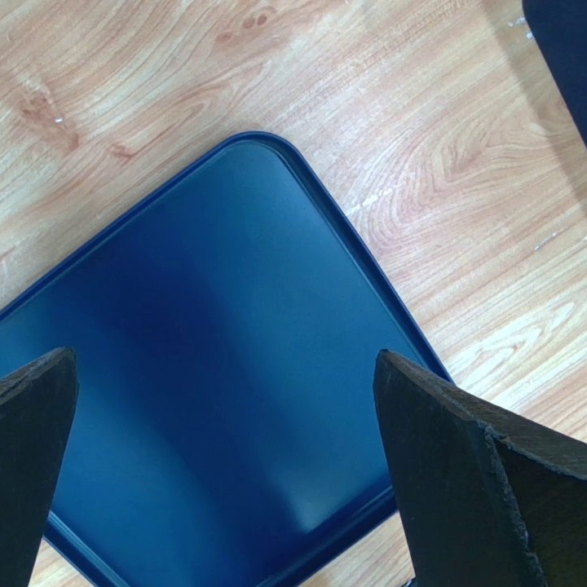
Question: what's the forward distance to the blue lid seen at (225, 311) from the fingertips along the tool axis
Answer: Still 6.2 cm.

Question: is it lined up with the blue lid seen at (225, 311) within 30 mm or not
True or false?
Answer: False

